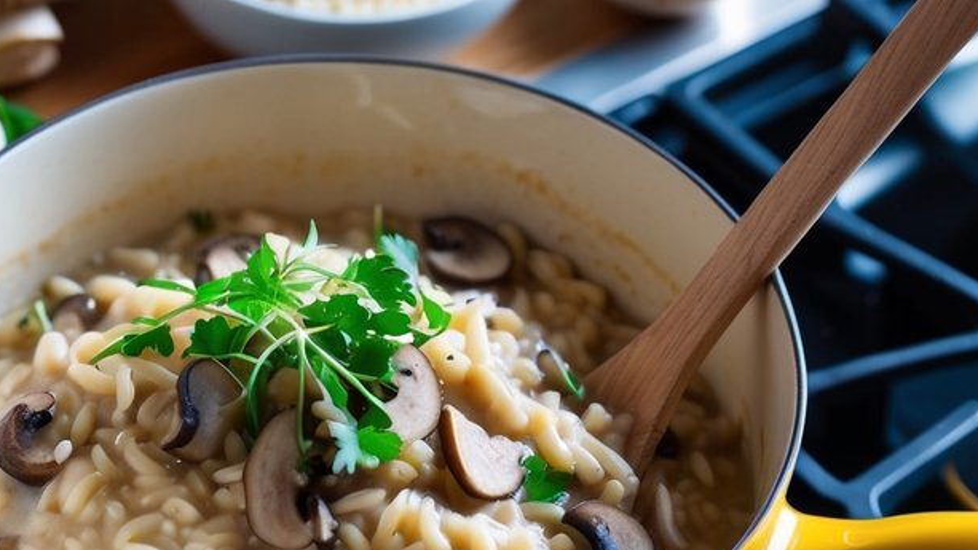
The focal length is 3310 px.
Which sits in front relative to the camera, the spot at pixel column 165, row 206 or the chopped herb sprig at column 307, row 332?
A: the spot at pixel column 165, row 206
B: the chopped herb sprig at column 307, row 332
B
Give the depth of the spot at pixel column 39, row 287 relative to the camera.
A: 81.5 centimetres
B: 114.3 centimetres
A
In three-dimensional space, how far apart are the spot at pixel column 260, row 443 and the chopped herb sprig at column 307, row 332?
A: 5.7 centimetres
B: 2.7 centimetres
B
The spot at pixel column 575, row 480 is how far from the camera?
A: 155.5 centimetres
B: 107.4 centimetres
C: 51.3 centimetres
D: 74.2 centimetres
D
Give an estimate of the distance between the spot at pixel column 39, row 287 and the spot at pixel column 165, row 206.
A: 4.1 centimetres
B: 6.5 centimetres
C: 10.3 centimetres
A
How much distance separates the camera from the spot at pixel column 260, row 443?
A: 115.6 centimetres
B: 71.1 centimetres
B
